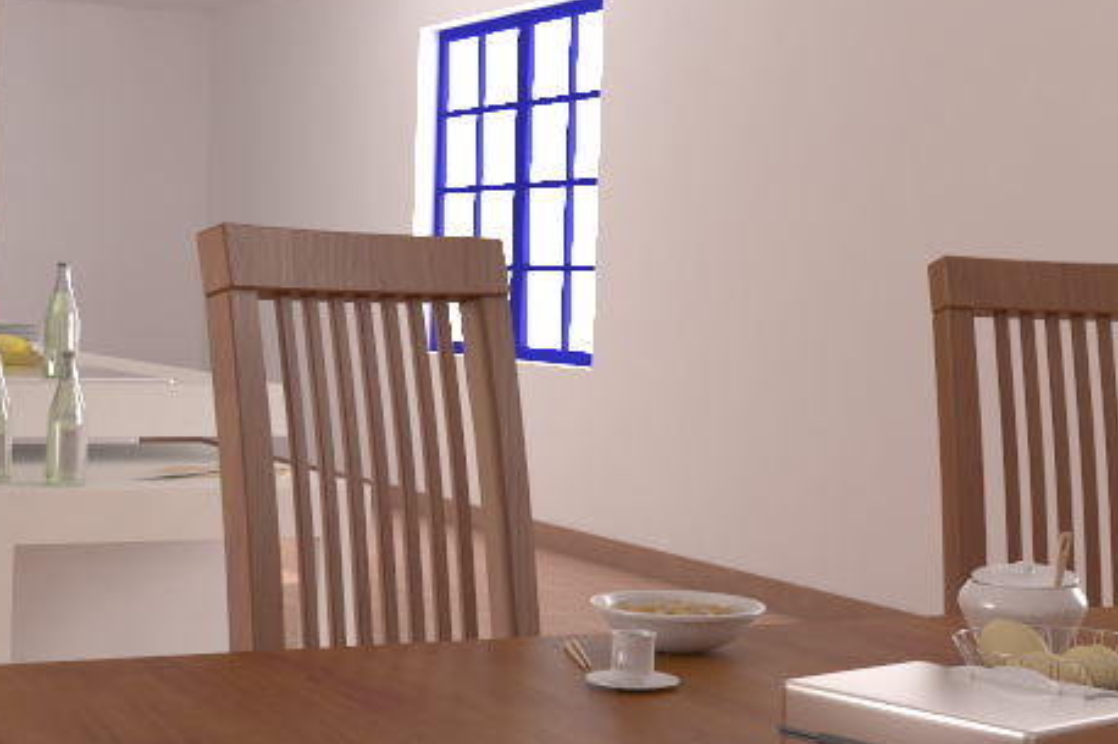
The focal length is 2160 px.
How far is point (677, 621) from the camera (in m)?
1.66
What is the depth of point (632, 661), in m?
1.49
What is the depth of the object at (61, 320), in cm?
437.6
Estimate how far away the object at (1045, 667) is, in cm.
147.6
